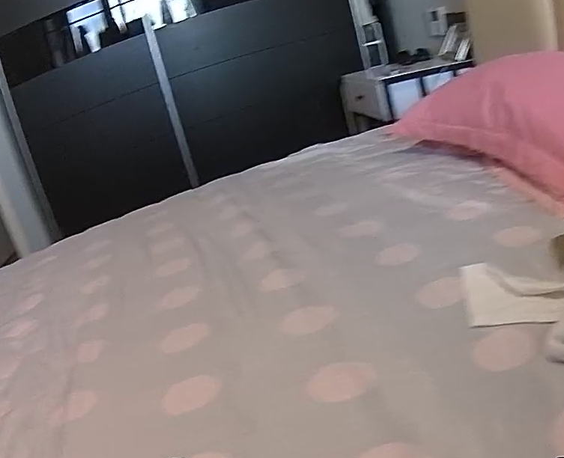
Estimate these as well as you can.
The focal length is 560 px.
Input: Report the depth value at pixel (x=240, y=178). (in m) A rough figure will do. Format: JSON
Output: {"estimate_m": 1.5}
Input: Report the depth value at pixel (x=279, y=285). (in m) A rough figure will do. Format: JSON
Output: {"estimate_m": 0.8}
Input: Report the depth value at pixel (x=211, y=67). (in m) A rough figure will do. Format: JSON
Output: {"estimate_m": 2.3}
